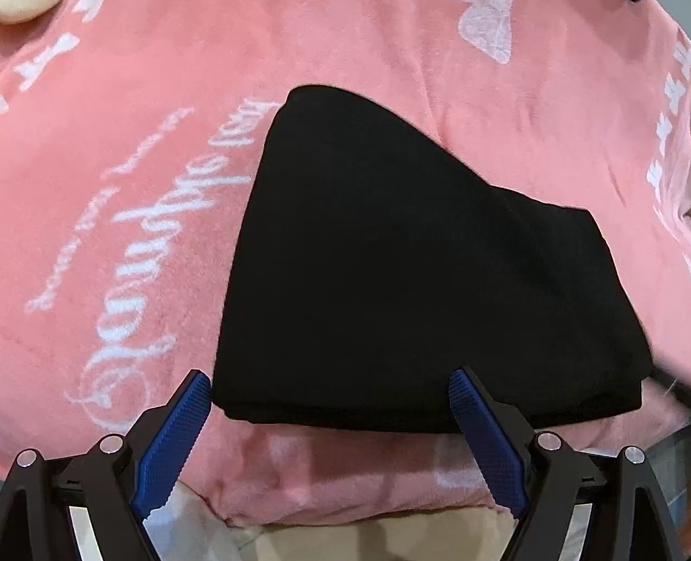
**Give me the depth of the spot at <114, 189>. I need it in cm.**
It's about 18.6 cm away.

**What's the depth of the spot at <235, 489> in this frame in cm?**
I'd estimate 15.7 cm.

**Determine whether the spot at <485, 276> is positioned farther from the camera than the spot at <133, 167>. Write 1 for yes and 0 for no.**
0

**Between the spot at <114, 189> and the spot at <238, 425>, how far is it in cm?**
17.4 cm or so.

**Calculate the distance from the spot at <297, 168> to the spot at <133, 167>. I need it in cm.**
13.0 cm

